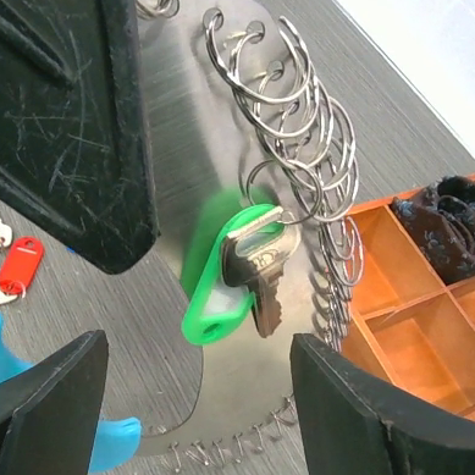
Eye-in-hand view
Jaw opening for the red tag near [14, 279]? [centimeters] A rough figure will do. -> 2
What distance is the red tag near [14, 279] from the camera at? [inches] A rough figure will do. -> 13
